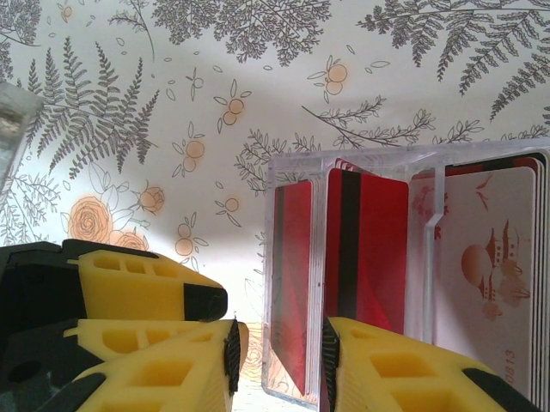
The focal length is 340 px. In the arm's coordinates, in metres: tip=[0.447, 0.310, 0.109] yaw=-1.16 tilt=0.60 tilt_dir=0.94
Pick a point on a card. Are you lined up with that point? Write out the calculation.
Card: at (490, 199)
Going straight down, the gripper lands at: (335, 282)
Gap right in the image ≈ 0.060 m
Gap up in the image ≈ 0.037 m
Image right, in the arm's axes = (cos(yaw), sin(yaw)) = (cos(-1.16), sin(-1.16)) = (0.399, -0.917)
Image up, in the arm's axes = (-sin(yaw), cos(yaw)) = (0.917, 0.399)
Move = gap right · image right + gap up · image up = 0.060 · (0.399, -0.917) + 0.037 · (0.917, 0.399) = (0.058, -0.040) m
Goal = tip + move = (0.447, 0.310) + (0.058, -0.040) = (0.505, 0.270) m
Length of the move = √(0.058² + (-0.040)²) = 0.070 m
Lined up (within 0.02 m)? 0.070 ≥ 0.02, so no
